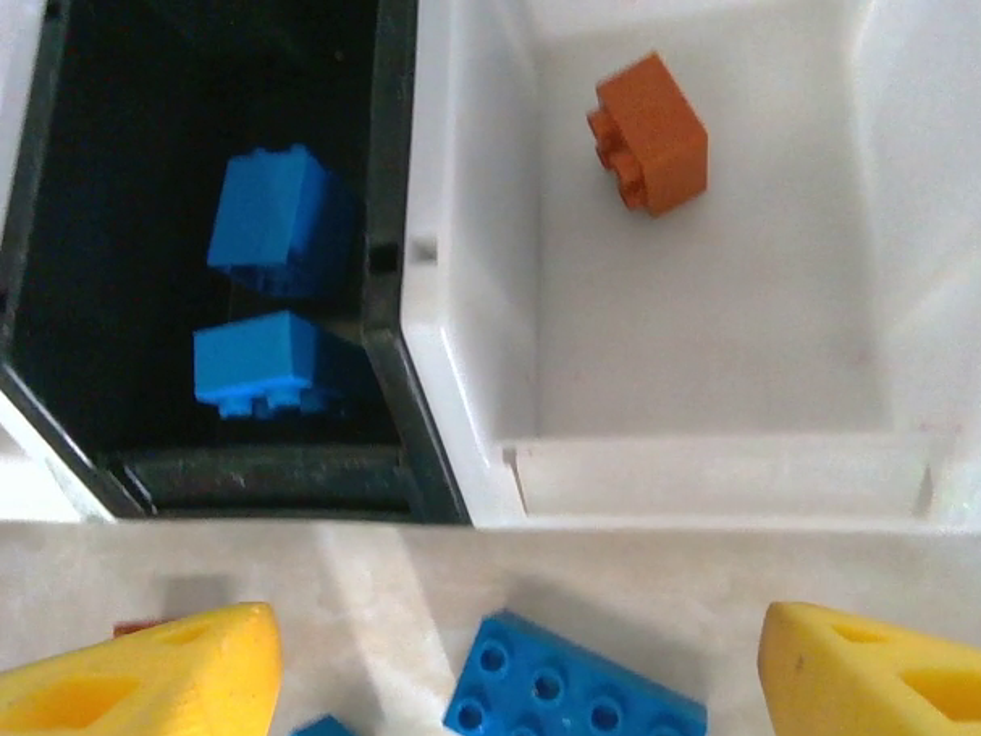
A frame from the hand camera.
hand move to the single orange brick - 0.04 m right, then 0.06 m up, then 0.12 m forward.
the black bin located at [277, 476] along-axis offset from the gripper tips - 0.08 m.
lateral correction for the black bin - Left.
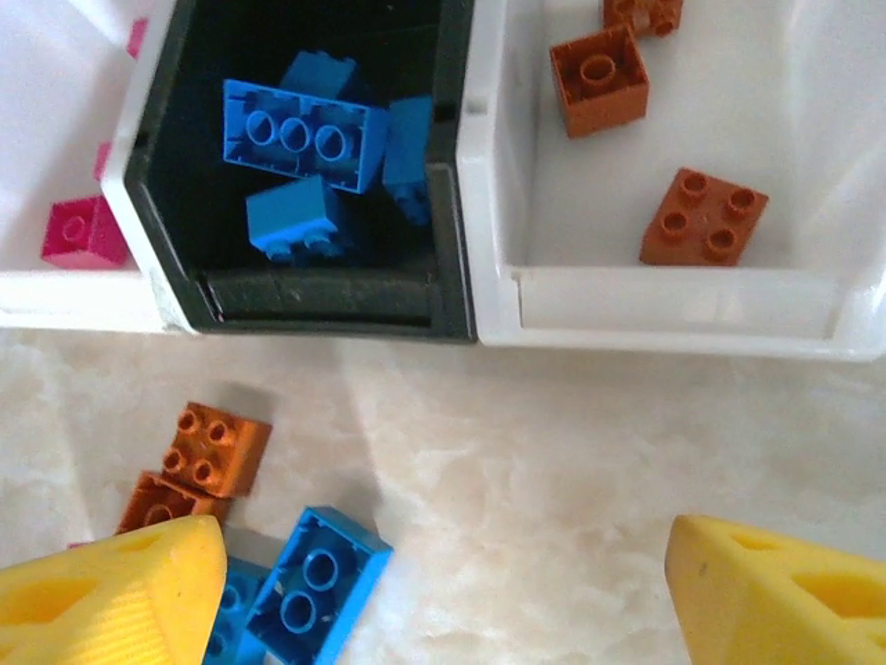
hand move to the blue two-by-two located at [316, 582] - 0.04 m left, then 0.09 m down, then 0.07 m forward.
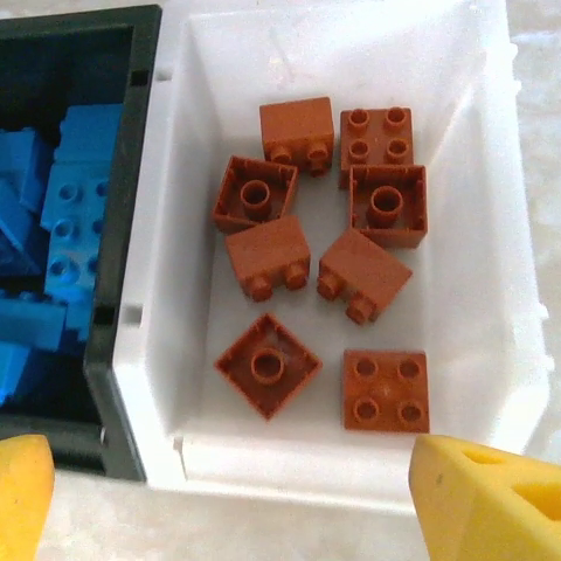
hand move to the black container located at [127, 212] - 0.03 m left, then 0.03 m up, then 0.08 m forward.
